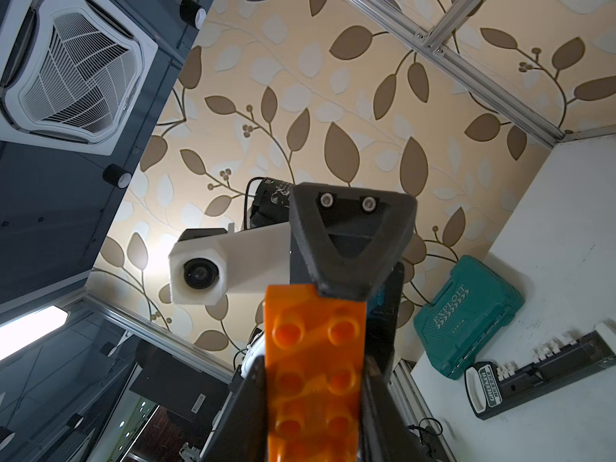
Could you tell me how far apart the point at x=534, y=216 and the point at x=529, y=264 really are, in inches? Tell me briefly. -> approx 4.9 in
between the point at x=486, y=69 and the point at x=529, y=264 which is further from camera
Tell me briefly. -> The point at x=486, y=69.
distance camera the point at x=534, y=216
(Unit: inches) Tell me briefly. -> Maybe 24.2 in.
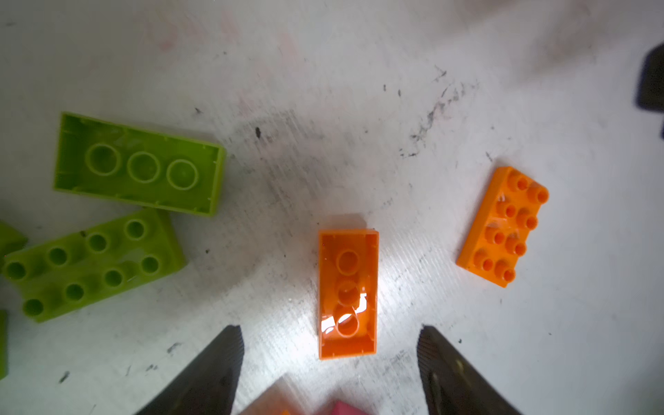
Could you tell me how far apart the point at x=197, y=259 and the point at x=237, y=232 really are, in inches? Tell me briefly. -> approx 0.9 in
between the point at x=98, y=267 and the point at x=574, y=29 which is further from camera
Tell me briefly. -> The point at x=574, y=29.
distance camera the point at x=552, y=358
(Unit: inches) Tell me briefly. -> Maybe 6.5 in.
